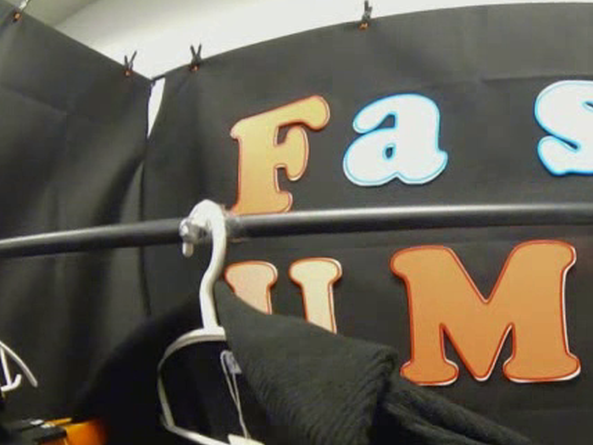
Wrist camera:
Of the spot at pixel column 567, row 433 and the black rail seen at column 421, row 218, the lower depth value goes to the black rail seen at column 421, row 218.
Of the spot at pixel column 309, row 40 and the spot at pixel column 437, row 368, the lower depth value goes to the spot at pixel column 437, row 368.
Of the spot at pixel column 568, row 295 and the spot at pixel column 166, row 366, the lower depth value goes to the spot at pixel column 166, row 366.
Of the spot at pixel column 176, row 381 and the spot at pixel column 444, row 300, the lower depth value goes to the spot at pixel column 176, row 381.
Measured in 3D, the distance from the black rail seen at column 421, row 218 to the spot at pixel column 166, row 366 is 25.4 centimeters.
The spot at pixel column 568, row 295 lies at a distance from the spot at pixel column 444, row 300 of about 26.1 centimeters.
